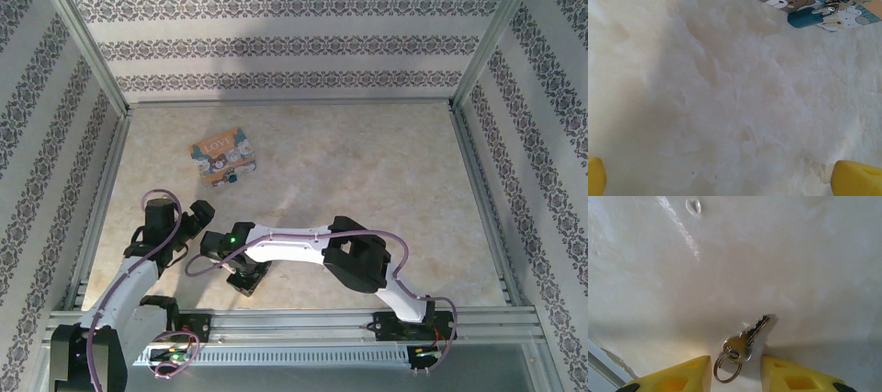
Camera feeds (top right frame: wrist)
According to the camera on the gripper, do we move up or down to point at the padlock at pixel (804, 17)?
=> up
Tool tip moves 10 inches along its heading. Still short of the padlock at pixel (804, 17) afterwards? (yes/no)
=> no
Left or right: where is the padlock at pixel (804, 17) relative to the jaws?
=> right
